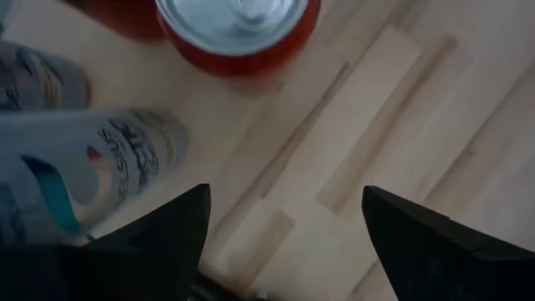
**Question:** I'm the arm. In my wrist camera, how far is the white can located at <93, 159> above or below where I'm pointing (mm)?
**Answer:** Move 11 mm up.

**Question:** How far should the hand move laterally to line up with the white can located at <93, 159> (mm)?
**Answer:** 91 mm to the left, approximately.

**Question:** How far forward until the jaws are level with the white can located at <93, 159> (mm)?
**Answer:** 18 mm from the fingertips.

